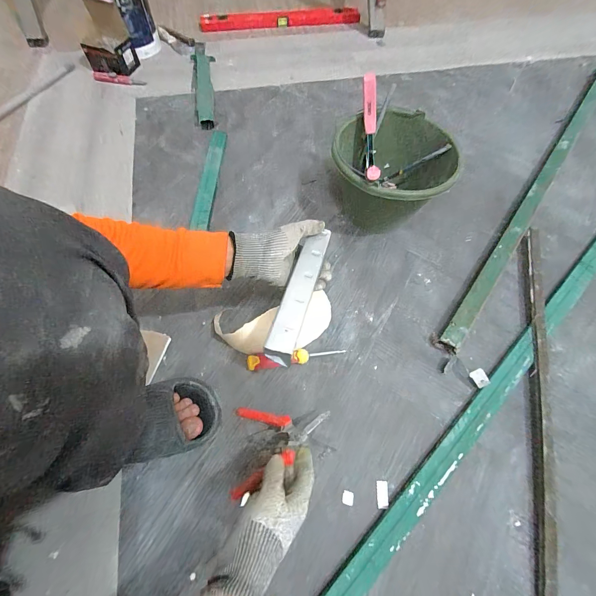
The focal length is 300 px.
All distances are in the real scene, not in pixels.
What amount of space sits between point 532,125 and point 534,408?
83.7cm

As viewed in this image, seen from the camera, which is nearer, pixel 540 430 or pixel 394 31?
pixel 540 430

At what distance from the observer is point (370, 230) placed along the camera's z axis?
0.715m

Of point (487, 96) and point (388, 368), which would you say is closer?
point (388, 368)

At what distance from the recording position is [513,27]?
110.4cm

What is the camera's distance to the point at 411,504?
45.9 centimetres

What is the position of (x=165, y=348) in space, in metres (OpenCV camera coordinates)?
(-0.252, 0.096, 0.577)

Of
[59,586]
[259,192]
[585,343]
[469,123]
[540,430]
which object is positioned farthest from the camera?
[469,123]

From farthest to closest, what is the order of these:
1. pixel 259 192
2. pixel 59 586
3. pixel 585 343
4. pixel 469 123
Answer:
pixel 469 123
pixel 259 192
pixel 585 343
pixel 59 586

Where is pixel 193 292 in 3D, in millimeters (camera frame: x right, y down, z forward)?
(-216, -11, 631)

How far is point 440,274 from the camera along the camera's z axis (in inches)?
26.35

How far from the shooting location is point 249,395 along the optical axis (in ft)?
1.783

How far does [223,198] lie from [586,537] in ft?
3.022

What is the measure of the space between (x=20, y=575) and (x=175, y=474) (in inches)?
8.58

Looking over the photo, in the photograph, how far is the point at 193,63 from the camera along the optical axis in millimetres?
985

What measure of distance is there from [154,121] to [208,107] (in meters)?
0.159

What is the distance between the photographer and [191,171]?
801mm

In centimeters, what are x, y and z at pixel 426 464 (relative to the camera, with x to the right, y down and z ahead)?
(20.4, 26.5, 48.2)

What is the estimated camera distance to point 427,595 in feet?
1.415

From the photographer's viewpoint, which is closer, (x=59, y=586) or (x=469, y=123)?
(x=59, y=586)

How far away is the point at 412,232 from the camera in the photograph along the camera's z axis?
0.710m

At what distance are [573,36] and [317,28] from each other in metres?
0.942

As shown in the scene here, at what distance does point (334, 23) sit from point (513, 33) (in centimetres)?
65.1
